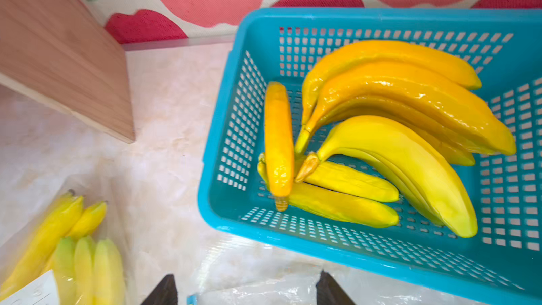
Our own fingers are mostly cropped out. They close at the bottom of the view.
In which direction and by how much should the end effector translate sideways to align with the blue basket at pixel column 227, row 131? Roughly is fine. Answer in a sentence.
My estimate is 1 inch left.
